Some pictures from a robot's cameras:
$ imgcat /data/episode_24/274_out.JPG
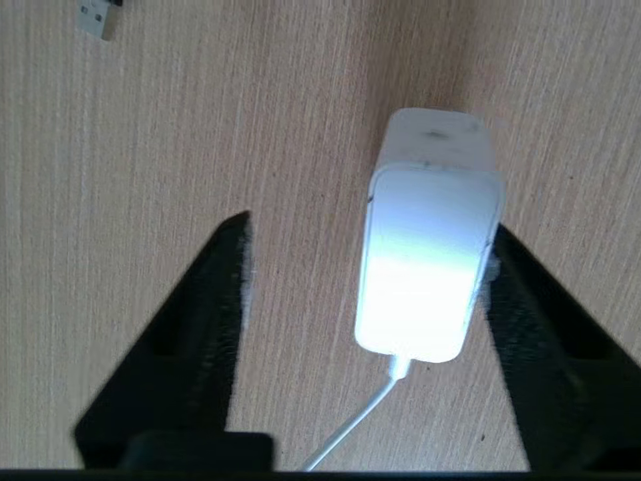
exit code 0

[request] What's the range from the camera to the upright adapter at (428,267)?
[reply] approx. 10.3 centimeters
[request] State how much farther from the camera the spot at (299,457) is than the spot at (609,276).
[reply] approx. 3.3 centimeters
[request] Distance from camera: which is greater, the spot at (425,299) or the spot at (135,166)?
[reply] the spot at (135,166)
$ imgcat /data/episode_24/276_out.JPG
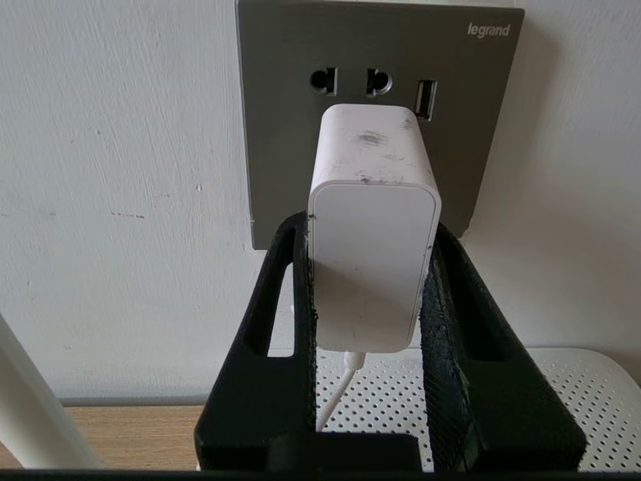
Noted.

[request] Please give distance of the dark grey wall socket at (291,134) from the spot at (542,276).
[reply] approx. 13.6 centimeters
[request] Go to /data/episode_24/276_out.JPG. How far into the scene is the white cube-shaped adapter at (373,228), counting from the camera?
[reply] approx. 10.4 centimeters
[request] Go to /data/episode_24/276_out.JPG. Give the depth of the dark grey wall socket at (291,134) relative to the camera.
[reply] approx. 15.4 centimeters
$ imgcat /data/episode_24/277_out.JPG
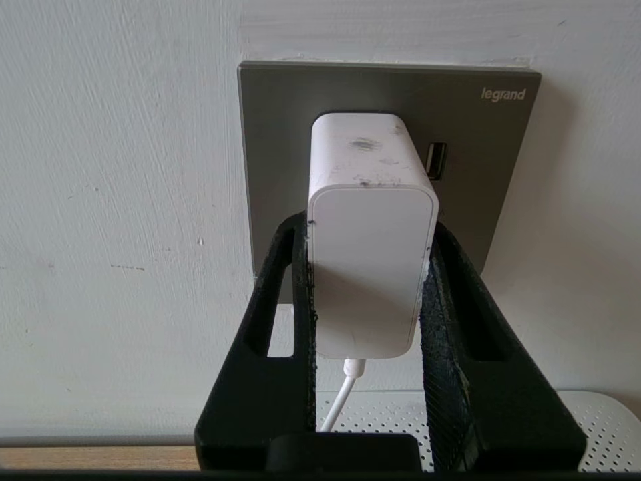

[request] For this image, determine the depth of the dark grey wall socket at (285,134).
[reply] approx. 13.6 centimeters
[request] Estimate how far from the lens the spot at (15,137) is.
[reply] approx. 14.4 centimeters
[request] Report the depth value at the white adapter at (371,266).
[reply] approx. 10.9 centimeters
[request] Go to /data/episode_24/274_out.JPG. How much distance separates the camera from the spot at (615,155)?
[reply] approx. 14.8 centimeters
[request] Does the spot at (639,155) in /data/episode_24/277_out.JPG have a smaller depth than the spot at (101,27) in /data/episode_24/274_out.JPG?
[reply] yes
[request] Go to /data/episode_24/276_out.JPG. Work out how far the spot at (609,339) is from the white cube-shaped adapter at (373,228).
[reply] approx. 19.6 centimeters
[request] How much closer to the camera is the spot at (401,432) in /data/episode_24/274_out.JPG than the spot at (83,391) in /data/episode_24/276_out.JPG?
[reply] 6.9 centimeters
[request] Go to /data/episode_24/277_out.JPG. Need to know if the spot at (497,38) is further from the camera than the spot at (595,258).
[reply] no
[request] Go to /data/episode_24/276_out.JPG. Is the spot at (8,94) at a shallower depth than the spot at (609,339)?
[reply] yes
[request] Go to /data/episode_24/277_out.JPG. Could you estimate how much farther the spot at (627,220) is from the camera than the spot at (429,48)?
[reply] approx. 3.4 centimeters
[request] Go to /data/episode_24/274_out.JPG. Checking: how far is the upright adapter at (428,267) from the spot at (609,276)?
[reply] approx. 9.4 centimeters
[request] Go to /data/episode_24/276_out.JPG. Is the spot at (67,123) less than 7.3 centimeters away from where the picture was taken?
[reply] no
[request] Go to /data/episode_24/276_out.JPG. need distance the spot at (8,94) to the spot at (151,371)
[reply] approx. 14.9 centimeters
